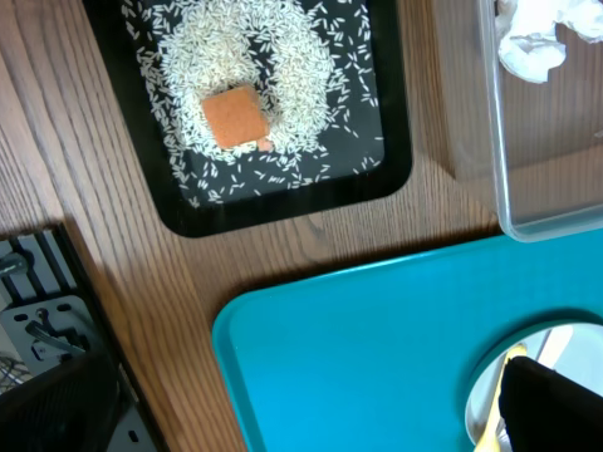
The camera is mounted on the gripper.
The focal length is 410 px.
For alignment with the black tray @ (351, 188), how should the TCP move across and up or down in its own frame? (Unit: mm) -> 34 mm right, then 45 mm down
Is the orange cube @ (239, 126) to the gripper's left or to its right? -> left
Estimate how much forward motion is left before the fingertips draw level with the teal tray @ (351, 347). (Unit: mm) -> roughly 232 mm
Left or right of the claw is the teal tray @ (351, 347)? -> right
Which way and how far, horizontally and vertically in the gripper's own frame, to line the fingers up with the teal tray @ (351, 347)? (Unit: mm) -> 40 mm right, then 205 mm down
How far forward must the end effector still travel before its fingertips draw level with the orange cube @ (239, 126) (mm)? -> roughly 215 mm
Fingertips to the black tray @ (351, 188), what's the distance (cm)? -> roughly 24.5 cm
